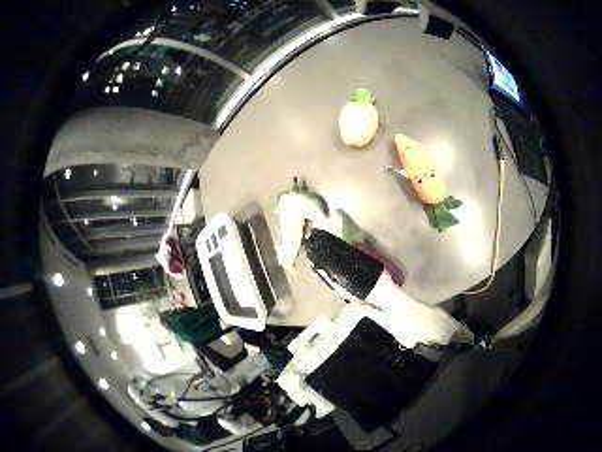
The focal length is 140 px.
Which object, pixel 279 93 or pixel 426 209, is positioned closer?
pixel 426 209

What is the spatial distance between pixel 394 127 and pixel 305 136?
0.781 feet

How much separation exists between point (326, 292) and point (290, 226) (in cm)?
20.7

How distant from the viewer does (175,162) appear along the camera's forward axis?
1145 millimetres

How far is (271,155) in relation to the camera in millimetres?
443

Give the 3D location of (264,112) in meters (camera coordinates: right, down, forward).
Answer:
(-0.131, -0.430, 0.453)

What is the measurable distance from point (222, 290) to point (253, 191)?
44.7 cm

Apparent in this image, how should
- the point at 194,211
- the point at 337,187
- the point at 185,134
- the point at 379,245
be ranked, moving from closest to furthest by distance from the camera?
the point at 379,245
the point at 337,187
the point at 185,134
the point at 194,211

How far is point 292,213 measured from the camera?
13.45 inches

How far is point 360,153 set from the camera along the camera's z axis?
29.8cm

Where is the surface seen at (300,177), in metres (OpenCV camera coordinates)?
(0.006, -0.127, 0.389)

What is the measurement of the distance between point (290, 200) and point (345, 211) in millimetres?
133

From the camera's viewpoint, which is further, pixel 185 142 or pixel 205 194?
pixel 185 142

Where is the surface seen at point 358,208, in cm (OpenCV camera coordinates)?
(13.9, -3.4, 31.0)

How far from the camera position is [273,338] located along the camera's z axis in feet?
1.592

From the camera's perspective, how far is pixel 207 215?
72.3 centimetres

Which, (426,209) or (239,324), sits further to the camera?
(239,324)

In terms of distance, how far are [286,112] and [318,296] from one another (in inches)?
23.35

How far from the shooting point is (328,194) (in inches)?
13.70

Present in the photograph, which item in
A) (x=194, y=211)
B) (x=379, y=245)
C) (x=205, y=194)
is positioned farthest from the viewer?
(x=194, y=211)

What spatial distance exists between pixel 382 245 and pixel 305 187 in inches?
9.60

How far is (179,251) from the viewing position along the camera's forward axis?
1247mm

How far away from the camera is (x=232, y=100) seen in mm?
1194
